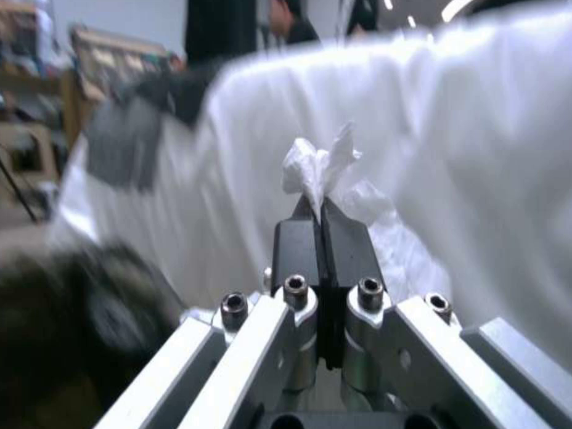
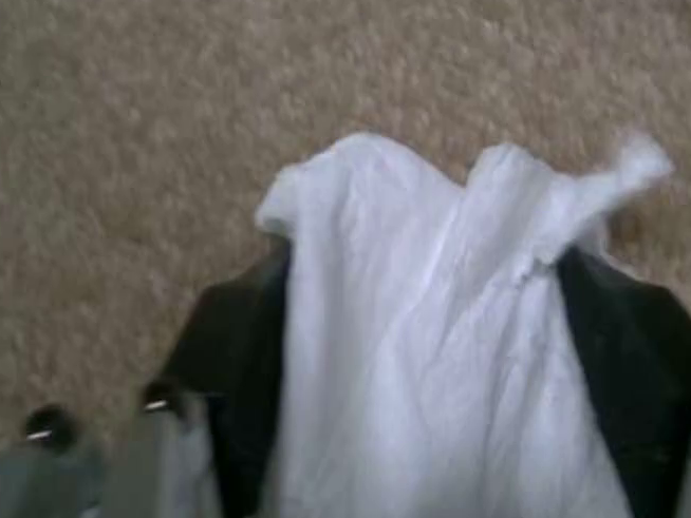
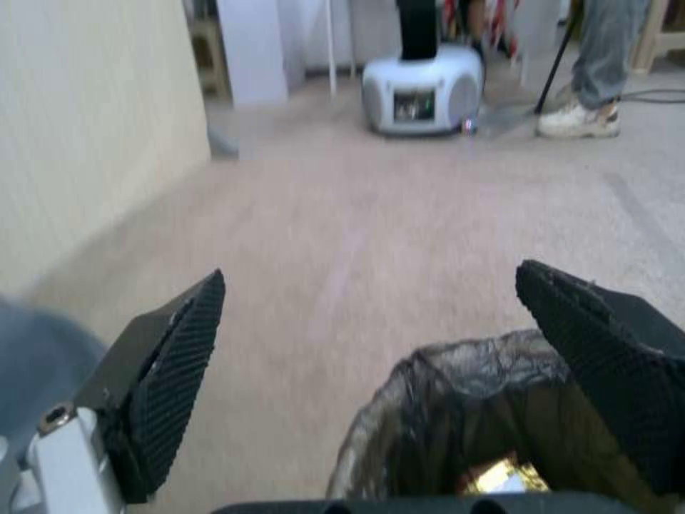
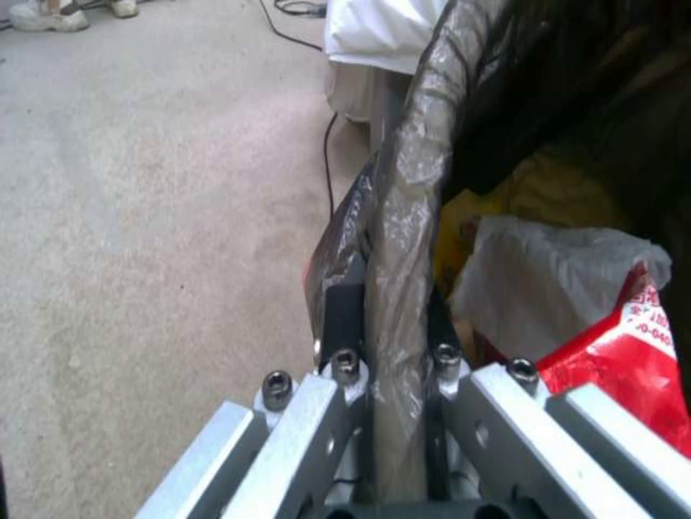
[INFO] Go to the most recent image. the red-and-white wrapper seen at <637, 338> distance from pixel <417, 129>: 11.7 cm
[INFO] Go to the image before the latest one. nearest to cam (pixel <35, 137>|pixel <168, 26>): pixel <35, 137>
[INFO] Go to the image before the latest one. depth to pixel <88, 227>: 95.8 cm
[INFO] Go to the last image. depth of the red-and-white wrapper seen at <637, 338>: 14.6 cm
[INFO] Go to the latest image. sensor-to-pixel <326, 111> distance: 94.7 cm
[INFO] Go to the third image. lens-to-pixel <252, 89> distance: 204.4 cm
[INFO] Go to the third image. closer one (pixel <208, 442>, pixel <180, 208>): pixel <208, 442>
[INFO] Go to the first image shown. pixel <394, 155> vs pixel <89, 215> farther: pixel <89, 215>
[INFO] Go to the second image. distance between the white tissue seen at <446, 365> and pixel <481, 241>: 2.6 cm
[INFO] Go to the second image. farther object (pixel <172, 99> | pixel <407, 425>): pixel <172, 99>
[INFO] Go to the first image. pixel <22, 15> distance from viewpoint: 206.0 cm
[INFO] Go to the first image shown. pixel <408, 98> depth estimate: 25.0 cm
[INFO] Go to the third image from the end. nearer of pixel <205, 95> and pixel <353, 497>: pixel <353, 497>
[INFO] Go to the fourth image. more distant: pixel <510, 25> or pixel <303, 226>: pixel <303, 226>
